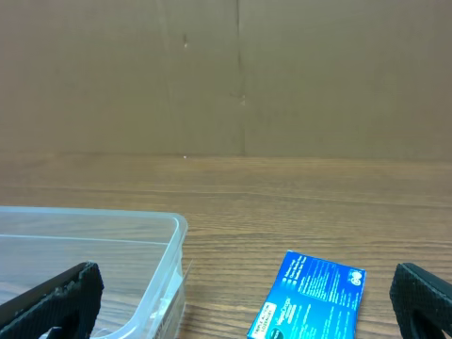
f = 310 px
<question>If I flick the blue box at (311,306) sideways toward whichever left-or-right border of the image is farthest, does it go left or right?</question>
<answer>left</answer>
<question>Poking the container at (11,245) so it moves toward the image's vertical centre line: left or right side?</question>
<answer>left</answer>
